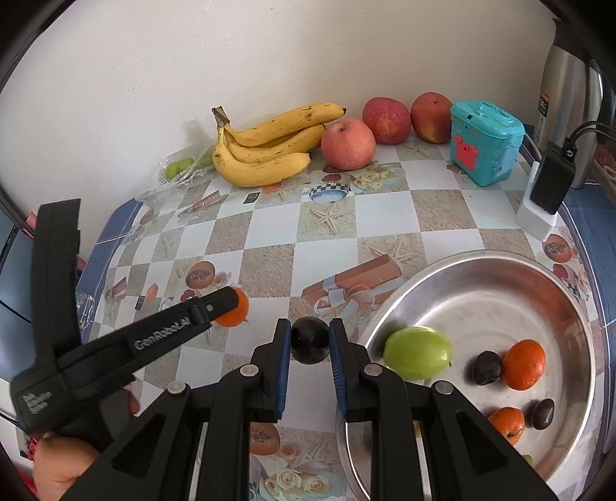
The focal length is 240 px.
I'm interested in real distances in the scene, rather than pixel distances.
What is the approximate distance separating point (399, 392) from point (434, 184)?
251 mm

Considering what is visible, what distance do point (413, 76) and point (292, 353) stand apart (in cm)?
42.1

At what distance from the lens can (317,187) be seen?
290mm

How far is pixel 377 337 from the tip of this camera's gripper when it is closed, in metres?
0.058

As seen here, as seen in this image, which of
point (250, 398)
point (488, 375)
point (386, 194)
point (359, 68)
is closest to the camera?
point (250, 398)

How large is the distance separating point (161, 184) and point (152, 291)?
0.281m

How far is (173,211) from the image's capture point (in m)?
0.397

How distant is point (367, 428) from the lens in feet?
0.450

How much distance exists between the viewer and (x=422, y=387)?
0.234ft

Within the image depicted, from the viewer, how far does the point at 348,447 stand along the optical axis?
11.9 cm

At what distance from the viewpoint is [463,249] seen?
0.190 m

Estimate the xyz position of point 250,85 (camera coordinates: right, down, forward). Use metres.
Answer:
(-0.097, -0.308, 0.313)

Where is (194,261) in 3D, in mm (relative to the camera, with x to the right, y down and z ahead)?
(-154, -5, 298)

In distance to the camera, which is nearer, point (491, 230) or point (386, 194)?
point (491, 230)

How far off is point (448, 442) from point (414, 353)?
0.335ft

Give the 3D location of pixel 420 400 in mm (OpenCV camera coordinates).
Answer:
(39, 47, 66)

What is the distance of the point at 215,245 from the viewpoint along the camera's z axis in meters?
0.296

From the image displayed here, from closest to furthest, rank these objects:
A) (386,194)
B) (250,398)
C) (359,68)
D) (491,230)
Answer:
(250,398)
(491,230)
(386,194)
(359,68)

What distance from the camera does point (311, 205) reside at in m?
0.276

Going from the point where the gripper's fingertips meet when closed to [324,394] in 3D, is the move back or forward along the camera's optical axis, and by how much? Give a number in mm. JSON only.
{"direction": "forward", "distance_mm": 42}

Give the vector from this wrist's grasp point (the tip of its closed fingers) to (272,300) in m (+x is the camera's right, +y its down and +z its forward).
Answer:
(-0.035, -0.001, 0.100)

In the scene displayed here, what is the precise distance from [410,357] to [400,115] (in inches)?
11.69

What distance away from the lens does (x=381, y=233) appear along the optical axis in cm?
22.8

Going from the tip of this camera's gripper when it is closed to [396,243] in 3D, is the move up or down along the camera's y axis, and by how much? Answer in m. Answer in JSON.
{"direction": "up", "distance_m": 0.057}

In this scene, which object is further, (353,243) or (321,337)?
(353,243)

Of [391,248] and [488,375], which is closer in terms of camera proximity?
[488,375]

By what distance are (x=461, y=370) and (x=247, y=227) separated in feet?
0.912
